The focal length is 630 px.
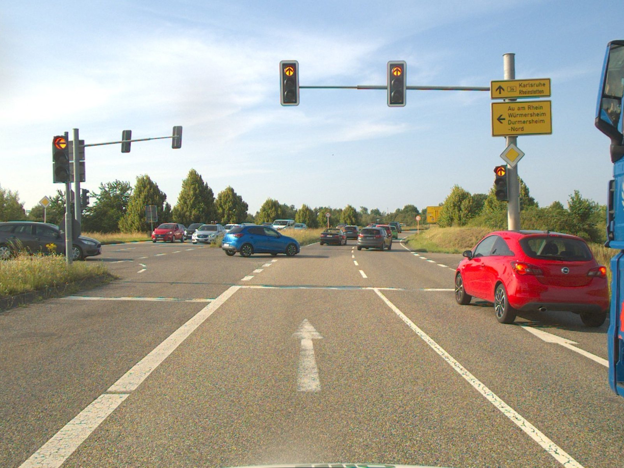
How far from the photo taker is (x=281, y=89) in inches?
848

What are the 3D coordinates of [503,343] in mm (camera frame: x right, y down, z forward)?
(2617, 1426, 8620)

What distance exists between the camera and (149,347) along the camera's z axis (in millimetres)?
7819

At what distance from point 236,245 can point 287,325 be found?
65.6ft

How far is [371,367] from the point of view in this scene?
696 centimetres

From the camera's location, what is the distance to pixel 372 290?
50.3ft

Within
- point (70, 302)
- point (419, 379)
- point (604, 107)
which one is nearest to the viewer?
point (604, 107)

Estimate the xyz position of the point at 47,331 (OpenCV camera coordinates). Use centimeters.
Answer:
(-377, 132, 899)

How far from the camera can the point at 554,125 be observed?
20998 millimetres

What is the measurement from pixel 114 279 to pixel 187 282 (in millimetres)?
2035

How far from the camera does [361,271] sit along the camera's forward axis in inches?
840

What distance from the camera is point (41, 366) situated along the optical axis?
22.3 feet

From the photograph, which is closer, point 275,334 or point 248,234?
point 275,334

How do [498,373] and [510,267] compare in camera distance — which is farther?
[510,267]

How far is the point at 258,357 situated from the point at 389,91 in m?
15.5

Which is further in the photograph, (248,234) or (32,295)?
(248,234)

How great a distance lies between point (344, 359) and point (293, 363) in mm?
643

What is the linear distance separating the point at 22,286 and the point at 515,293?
933 cm

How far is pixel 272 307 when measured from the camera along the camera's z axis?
39.4ft

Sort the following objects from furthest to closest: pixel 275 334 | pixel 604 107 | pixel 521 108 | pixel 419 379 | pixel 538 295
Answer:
pixel 521 108 → pixel 538 295 → pixel 275 334 → pixel 419 379 → pixel 604 107

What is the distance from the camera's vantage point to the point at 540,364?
7266mm

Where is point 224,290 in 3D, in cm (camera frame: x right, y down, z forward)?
(-208, 127, 1487)

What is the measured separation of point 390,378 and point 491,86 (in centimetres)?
1696
